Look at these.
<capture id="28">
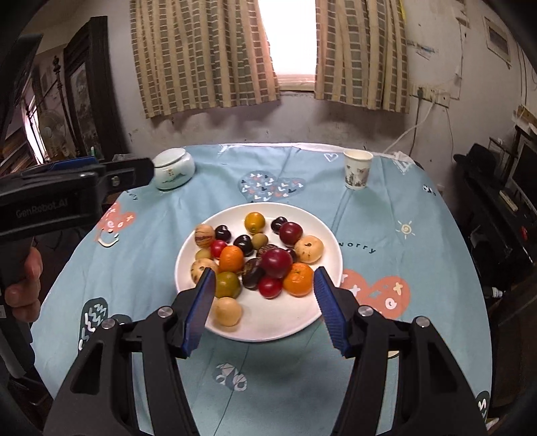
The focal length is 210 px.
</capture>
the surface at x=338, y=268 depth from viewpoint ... 27 cm.
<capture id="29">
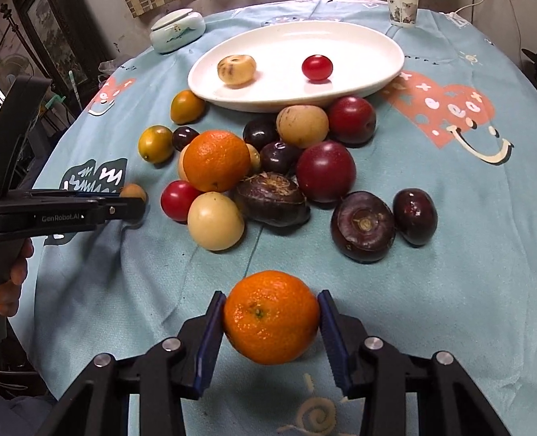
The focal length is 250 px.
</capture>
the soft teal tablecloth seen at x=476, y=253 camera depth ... 12 cm.
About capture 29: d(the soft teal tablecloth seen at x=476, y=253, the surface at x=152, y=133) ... 29 cm.
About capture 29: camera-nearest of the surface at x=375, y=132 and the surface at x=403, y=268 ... The surface at x=403, y=268.
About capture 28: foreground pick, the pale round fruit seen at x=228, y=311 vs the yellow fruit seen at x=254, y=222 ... The pale round fruit.
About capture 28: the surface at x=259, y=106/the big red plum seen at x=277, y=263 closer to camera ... The big red plum seen at x=277, y=263.
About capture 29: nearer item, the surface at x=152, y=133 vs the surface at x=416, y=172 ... The surface at x=416, y=172.
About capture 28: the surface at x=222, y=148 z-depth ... 69 cm.
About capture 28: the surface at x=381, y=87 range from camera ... 65 cm.
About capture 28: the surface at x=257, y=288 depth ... 29 cm.
